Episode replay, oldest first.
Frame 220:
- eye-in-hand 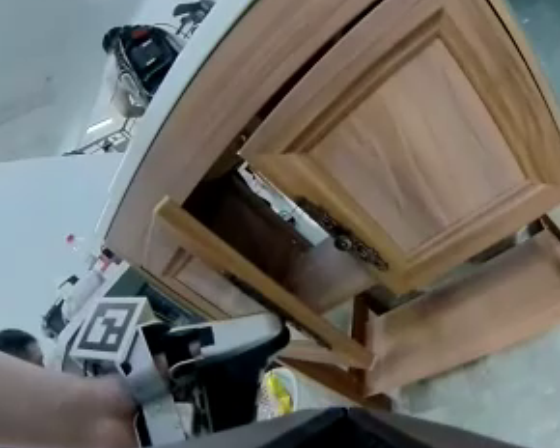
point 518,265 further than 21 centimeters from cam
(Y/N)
Y

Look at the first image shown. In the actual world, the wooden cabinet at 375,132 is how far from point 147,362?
28.9 centimeters

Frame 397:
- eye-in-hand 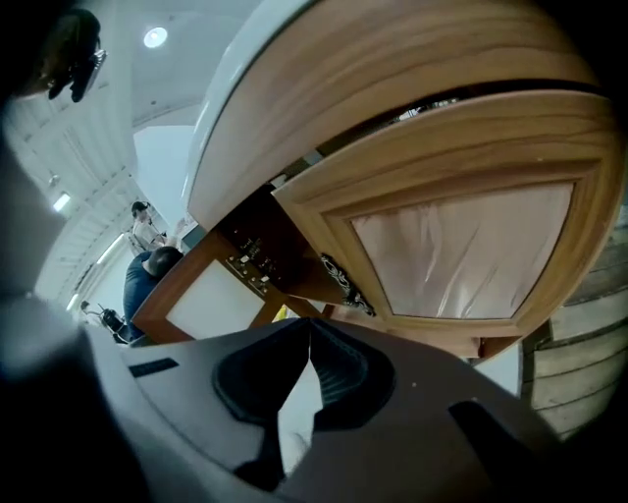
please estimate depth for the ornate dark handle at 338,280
17.1 centimeters

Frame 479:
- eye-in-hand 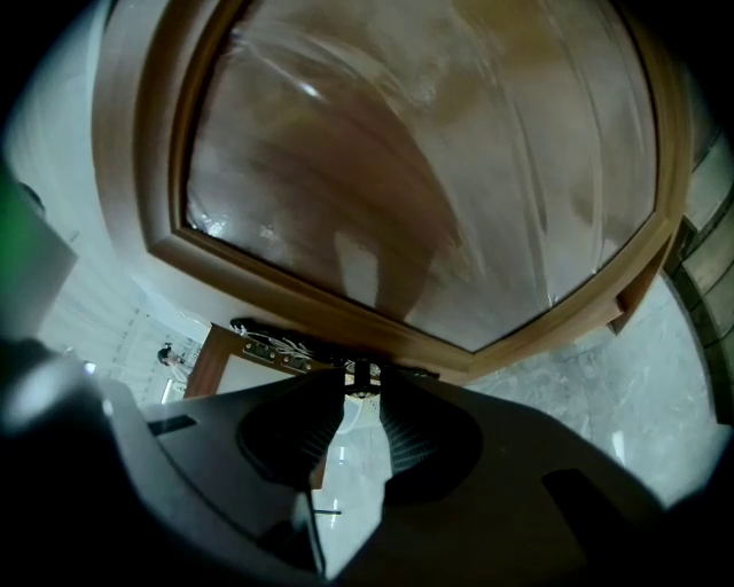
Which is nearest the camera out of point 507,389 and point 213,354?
point 213,354

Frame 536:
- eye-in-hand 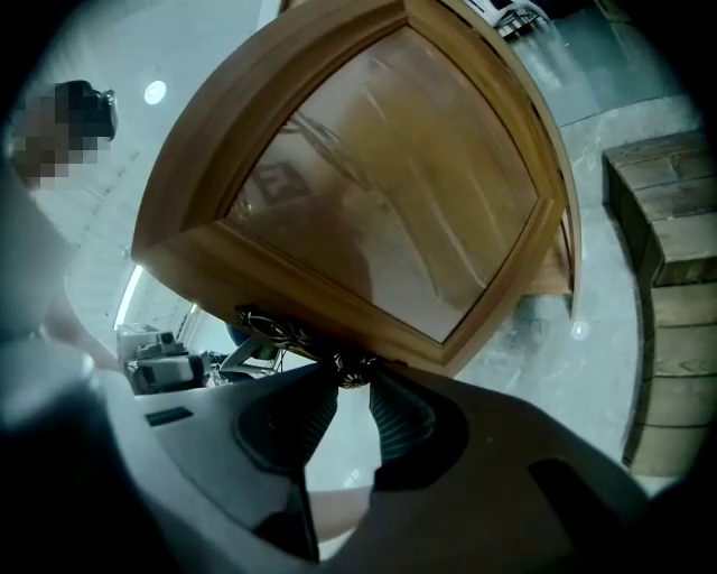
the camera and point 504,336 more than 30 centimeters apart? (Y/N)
Y

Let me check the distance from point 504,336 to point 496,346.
3.8 centimeters

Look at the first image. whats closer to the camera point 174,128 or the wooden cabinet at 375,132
the wooden cabinet at 375,132

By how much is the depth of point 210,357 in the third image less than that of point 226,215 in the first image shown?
44.9 centimeters

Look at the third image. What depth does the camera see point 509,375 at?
36.3 centimeters

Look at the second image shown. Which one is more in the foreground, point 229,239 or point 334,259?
point 334,259

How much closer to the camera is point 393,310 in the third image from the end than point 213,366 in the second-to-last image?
4.2 centimeters

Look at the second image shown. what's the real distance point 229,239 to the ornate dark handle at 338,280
28.2 centimeters

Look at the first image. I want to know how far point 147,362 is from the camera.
21.6 centimeters

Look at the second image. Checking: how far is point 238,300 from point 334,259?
29.5 centimeters

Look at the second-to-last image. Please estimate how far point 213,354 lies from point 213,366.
2.0 centimeters

